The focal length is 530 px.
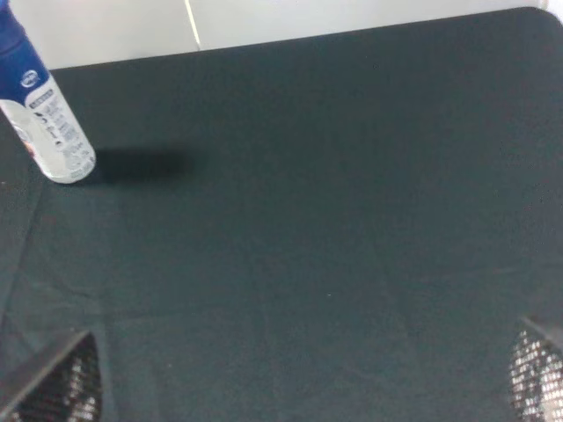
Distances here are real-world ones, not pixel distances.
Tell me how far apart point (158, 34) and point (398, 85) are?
0.284m

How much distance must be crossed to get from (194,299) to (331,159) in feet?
0.615

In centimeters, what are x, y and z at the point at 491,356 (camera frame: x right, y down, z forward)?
(14.1, 9.4, 35.6)

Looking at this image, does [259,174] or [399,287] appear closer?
[399,287]

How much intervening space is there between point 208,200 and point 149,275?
8.9cm

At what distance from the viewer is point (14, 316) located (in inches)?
16.30

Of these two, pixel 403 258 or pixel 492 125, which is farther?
pixel 492 125

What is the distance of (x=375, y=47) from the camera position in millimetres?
621

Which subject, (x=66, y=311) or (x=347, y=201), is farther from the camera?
(x=347, y=201)

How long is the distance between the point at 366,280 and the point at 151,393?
0.174 meters

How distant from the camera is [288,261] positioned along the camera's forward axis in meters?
0.425

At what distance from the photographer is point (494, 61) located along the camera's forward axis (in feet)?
1.904

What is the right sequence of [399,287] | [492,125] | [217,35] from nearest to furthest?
[399,287], [492,125], [217,35]

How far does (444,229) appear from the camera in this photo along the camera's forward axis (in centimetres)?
43.1

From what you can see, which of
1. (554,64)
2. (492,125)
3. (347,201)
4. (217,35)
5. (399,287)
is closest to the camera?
(399,287)

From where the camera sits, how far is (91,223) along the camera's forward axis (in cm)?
47.3

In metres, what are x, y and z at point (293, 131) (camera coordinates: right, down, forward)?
(0.014, -0.084, 0.533)

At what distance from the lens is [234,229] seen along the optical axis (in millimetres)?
452

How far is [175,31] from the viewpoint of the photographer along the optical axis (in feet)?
2.049

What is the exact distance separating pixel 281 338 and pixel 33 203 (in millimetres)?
276

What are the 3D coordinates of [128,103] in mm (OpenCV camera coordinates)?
(-166, -123, 588)

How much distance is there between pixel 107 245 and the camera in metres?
0.454

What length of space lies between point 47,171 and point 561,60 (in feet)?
1.761
